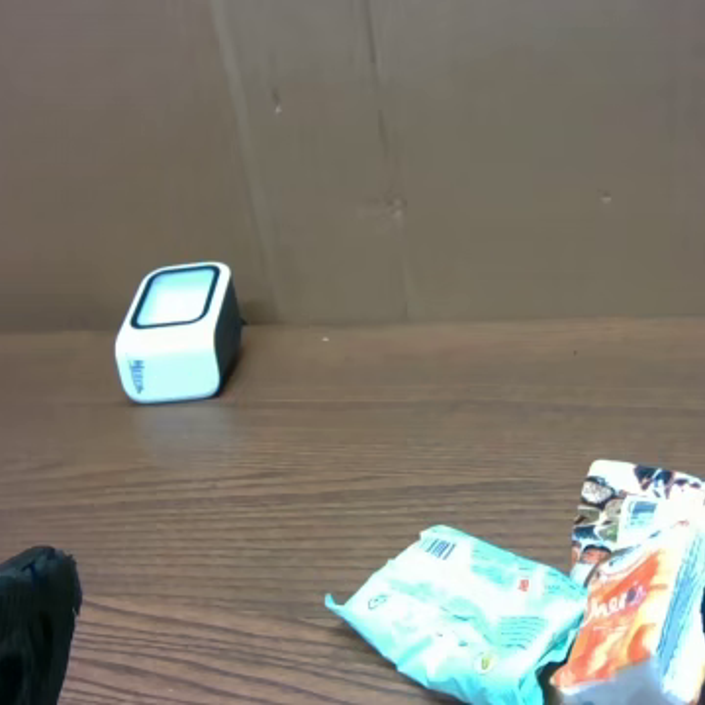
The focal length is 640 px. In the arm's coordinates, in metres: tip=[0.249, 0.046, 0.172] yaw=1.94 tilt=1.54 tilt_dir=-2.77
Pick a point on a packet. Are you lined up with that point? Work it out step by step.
Packet: pixel (467, 610)
Going straight down, the gripper lands: below the picture
Offset right in the picture: about 0.010 m
Offset up in the picture: about 0.139 m
Picture right, in the arm's axes = (cos(yaw), sin(yaw)) = (cos(1.94), sin(1.94)) = (-0.361, 0.933)
Picture up, in the arm's axes = (-sin(yaw), cos(yaw)) = (-0.933, -0.361)
Move = offset right * picture right + offset up * picture up = 0.010 * (-0.361, 0.933) + 0.139 * (-0.933, -0.361) = (-0.133, -0.041) m
Goal = tip + move = (0.249, 0.046) + (-0.133, -0.041) = (0.116, 0.005) m
Distance to move = sqrt((-0.133)^2 + (-0.041)^2) = 0.139 m
Lined up (within 0.02 m)? 0.139 >= 0.02, so no
